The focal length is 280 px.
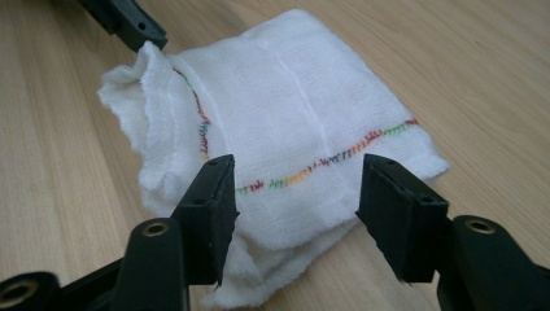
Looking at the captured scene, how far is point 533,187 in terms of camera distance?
0.563 ft

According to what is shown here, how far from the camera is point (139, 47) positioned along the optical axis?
0.452ft

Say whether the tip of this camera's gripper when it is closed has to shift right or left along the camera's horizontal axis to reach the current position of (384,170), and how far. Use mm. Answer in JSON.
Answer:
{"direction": "right", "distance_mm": 24}

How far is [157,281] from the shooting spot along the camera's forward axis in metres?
0.051

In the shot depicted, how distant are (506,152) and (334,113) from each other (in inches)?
5.15

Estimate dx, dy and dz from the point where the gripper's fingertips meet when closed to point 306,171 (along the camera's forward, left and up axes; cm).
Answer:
(2.1, -0.6, -0.1)

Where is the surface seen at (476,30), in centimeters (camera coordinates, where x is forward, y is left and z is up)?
(26.2, -18.9, 11.7)

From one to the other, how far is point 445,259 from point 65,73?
220mm

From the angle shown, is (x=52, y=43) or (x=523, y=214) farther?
(x=52, y=43)

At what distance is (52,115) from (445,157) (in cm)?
23.6

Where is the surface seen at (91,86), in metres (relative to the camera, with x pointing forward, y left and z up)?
(0.175, 0.114, 0.043)

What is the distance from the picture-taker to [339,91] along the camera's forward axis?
0.484 feet

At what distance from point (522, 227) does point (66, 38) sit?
0.310m

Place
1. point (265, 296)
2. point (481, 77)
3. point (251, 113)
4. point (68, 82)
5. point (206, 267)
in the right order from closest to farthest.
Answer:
point (206, 267) → point (265, 296) → point (251, 113) → point (68, 82) → point (481, 77)

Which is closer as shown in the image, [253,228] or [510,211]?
[253,228]

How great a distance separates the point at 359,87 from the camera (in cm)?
14.8

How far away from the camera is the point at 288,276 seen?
12.4 cm

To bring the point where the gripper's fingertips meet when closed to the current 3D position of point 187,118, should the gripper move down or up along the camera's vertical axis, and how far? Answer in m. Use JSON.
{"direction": "up", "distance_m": 0.023}

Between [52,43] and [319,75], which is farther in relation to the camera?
[52,43]

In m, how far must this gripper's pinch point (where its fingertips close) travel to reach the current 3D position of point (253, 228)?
0.031

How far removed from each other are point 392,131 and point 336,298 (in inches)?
3.29

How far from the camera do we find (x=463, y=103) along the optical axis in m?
0.206

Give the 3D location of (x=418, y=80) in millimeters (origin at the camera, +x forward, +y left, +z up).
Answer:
(213, -109, 56)

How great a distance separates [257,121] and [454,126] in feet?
0.462

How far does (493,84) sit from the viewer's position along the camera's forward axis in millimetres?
221

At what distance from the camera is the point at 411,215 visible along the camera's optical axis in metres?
0.068

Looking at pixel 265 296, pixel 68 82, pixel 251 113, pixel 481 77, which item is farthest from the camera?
pixel 481 77
